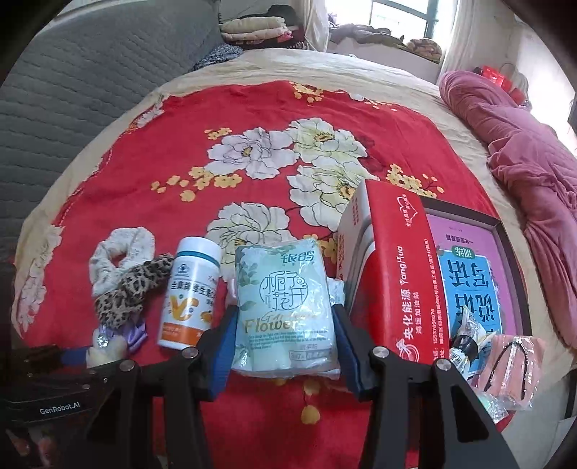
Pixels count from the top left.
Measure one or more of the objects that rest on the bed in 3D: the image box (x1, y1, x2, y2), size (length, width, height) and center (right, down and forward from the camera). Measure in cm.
leopard print scrunchie: [95, 254, 173, 329]; [10.7, 4.8, 4.7]; [-14.9, 6.1, 17.6] cm

